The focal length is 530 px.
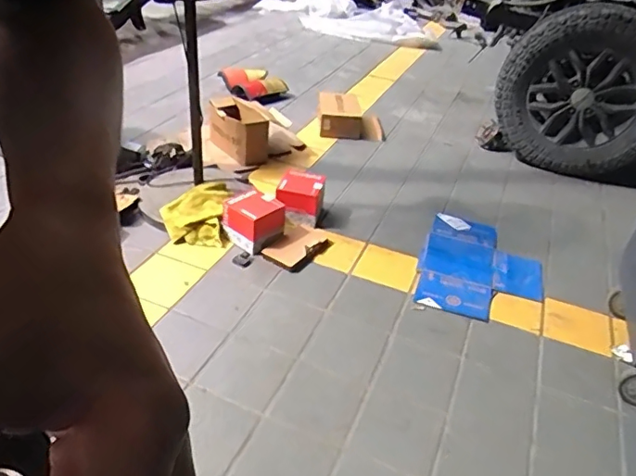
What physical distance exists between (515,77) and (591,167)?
1.684 feet

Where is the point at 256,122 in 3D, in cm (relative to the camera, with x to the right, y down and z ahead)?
(-26.4, -49.4, 226.6)

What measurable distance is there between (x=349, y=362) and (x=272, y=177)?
107.9 cm

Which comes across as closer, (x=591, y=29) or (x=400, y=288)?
(x=400, y=288)

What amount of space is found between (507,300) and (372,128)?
1286 mm

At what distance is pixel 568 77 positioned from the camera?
84.97 inches

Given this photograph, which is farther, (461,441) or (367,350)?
(367,350)

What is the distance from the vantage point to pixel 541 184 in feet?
7.389

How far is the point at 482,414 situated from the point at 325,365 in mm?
408

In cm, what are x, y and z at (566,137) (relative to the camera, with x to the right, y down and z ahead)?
(103.5, -42.0, 220.8)

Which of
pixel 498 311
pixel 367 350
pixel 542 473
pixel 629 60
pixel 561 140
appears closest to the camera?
pixel 542 473

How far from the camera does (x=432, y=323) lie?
1.562 meters

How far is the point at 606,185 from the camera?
218.1 cm

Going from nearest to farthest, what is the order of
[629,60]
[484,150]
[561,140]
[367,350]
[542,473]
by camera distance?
[542,473] < [367,350] < [629,60] < [561,140] < [484,150]

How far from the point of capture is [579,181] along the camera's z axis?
224.3 centimetres

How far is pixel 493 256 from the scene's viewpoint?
183.4 centimetres

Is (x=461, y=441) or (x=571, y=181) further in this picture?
(x=571, y=181)

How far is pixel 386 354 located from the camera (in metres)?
1.476

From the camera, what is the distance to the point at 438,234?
1917 millimetres

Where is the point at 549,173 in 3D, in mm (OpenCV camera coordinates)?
(994, -277, 2274)

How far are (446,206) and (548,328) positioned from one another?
71.7 centimetres

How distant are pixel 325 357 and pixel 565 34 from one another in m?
1.706

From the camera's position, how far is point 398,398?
4.455 ft
